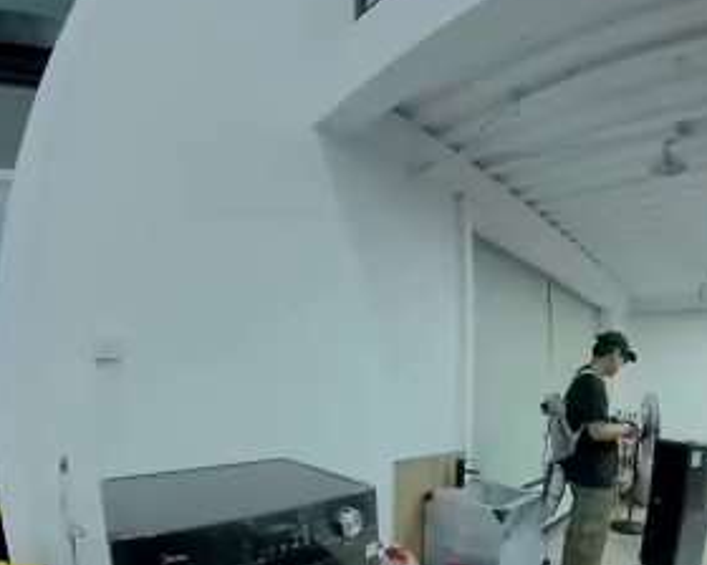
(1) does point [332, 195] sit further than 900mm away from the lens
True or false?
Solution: True
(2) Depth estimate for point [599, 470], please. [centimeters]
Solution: 173.9cm from the camera.
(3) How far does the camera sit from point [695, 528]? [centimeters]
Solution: It's 174.2cm away.
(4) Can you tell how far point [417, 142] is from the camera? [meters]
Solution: Looks like 2.312m.
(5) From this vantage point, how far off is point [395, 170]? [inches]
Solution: It's about 89.7in away.
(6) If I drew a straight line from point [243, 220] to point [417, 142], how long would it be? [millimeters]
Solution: Estimated: 1214mm.
